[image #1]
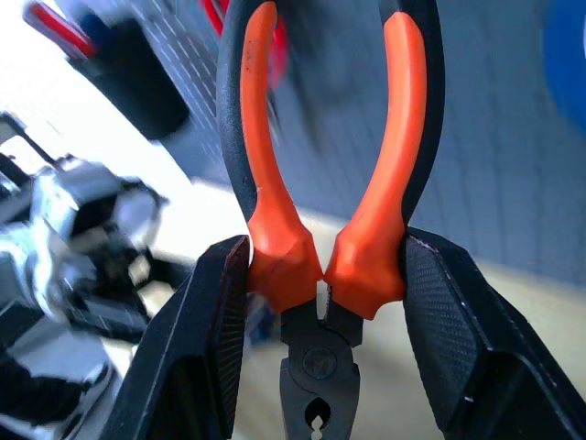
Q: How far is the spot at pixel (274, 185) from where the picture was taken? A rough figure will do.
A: The estimated depth of the spot at pixel (274, 185) from the camera is 0.09 m.
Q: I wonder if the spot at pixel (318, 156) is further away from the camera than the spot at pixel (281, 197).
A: Yes.
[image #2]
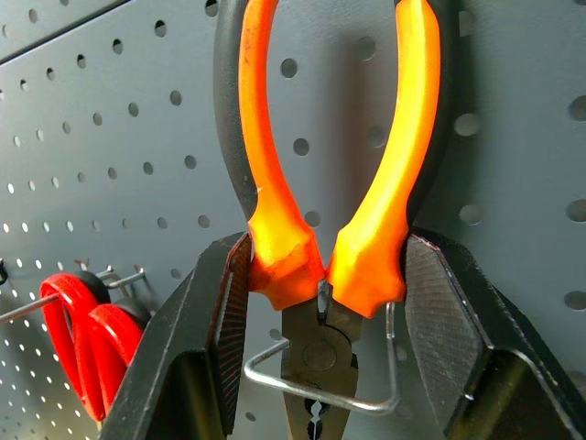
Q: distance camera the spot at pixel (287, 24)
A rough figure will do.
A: The scene depth at the spot at pixel (287, 24) is 0.11 m.
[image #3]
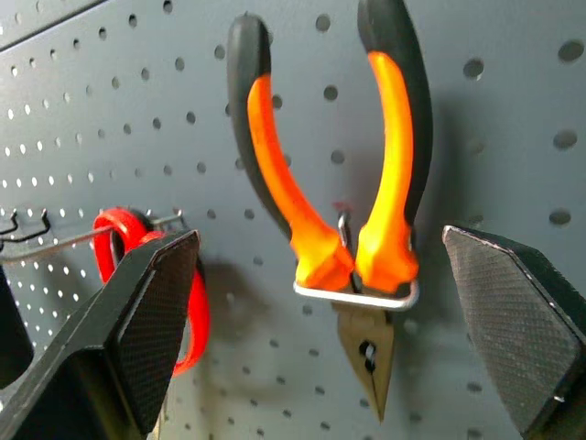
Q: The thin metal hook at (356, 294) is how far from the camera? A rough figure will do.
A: The estimated depth of the thin metal hook at (356, 294) from the camera is 0.12 m.
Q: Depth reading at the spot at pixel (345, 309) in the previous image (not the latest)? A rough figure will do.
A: The spot at pixel (345, 309) in the previous image (not the latest) is at a depth of 0.09 m.
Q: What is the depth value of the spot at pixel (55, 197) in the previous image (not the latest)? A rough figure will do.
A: The camera sees the spot at pixel (55, 197) in the previous image (not the latest) at a depth of 0.19 m.
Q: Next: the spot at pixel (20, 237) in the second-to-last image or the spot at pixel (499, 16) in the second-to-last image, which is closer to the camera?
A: Comparing the spot at pixel (20, 237) in the second-to-last image and the spot at pixel (499, 16) in the second-to-last image, the smaller distance from the camera belongs to the spot at pixel (499, 16) in the second-to-last image.
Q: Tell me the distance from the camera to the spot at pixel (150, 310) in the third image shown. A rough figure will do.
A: The spot at pixel (150, 310) in the third image shown is at a depth of 0.07 m.
